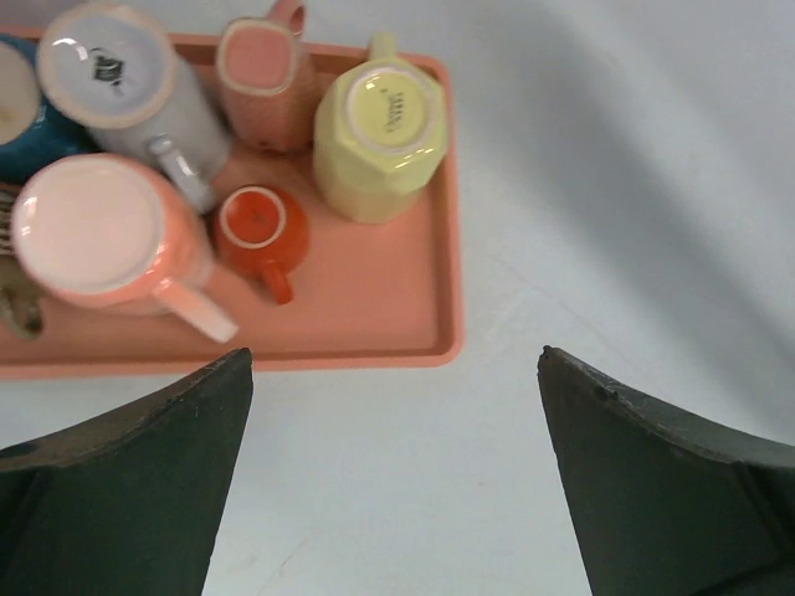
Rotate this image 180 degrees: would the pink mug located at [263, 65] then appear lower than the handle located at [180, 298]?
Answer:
yes
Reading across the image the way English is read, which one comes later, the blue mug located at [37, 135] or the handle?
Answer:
the handle
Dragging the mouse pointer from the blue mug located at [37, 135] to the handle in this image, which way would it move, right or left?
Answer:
right
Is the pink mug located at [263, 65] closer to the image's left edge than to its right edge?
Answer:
yes
